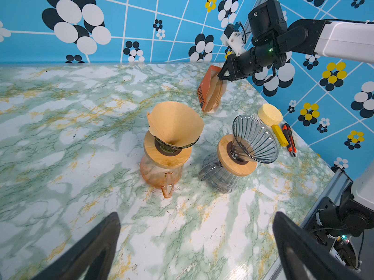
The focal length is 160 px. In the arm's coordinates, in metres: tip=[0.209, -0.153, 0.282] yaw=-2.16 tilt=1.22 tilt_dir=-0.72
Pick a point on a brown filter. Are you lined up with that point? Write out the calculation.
Brown filter: at (174, 124)
Going straight down, the gripper lands at: (144, 260)
Error right in the image: about 0.008 m
Error up in the image: about 0.199 m
Image right, in the arm's axes = (cos(yaw), sin(yaw)) = (cos(-2.16), sin(-2.16)) = (-0.556, -0.831)
Image up, in the arm's axes = (-sin(yaw), cos(yaw)) = (0.831, -0.556)
Move = error right * image right + error up * image up = 0.008 * (-0.556, -0.831) + 0.199 * (0.831, -0.556) = (0.161, -0.117) m
New position = tip + move = (0.209, -0.153) + (0.161, -0.117) = (0.370, -0.270) m
Distance to move = sqrt(0.161^2 + (-0.117)^2) = 0.199 m
Lined up (within 0.02 m)? 0.199 >= 0.02, so no
